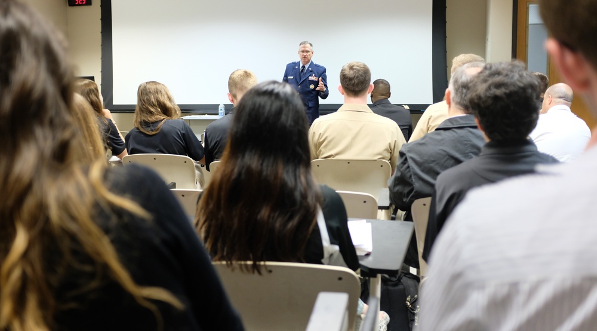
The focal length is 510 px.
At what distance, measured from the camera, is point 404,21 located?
6.49m

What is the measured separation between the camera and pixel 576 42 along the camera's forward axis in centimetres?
49

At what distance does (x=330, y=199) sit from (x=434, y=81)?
5304mm

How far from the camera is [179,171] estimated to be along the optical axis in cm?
339

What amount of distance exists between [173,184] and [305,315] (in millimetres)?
1863

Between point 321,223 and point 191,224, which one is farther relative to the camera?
point 321,223

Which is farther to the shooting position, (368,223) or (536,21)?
(536,21)

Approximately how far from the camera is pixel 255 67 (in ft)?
22.7

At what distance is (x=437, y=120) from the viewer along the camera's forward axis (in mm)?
3111

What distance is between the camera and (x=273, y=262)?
51.5 inches

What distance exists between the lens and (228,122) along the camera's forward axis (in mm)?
3607

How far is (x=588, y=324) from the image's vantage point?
46cm

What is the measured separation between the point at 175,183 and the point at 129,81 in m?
4.52

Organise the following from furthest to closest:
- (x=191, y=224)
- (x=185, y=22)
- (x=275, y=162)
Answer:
(x=185, y=22), (x=275, y=162), (x=191, y=224)

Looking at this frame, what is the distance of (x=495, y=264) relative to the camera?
0.44 metres

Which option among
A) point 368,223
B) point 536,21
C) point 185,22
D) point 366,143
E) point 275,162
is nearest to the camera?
point 275,162

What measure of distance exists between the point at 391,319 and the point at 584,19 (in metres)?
2.16

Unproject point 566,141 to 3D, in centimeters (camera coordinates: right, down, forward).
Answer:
(158, -14, 303)

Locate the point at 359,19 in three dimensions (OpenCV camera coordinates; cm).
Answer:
(78, -187, 659)

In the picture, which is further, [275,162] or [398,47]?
[398,47]

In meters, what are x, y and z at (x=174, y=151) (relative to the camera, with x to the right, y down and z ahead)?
(-0.89, -0.10, 3.68)

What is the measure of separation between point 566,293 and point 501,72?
143 cm

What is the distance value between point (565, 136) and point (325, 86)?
135 inches
